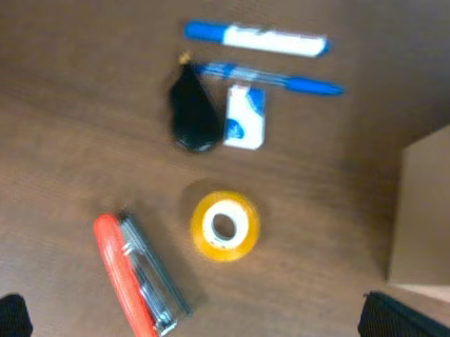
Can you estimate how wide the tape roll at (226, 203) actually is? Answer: 2.2 inches.
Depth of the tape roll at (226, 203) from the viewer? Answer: 11.0 inches.
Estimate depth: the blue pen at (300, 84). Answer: 12.6 inches.
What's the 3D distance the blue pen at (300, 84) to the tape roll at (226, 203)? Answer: 5.5 inches.
